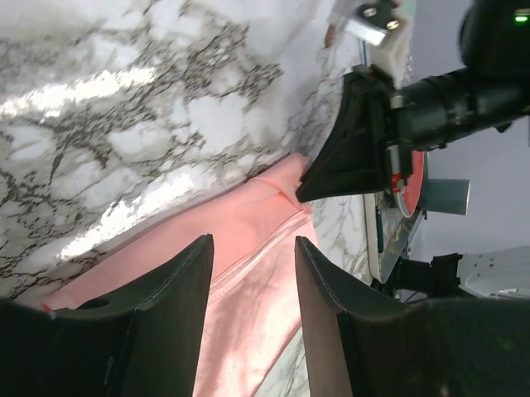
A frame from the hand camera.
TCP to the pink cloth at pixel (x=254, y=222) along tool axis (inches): 3.1
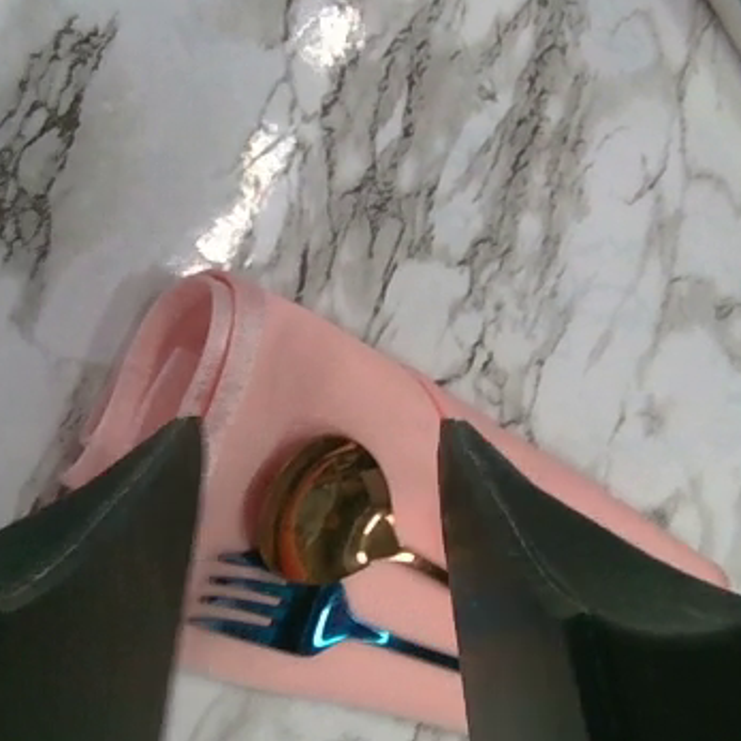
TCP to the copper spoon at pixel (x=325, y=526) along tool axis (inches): 0.6
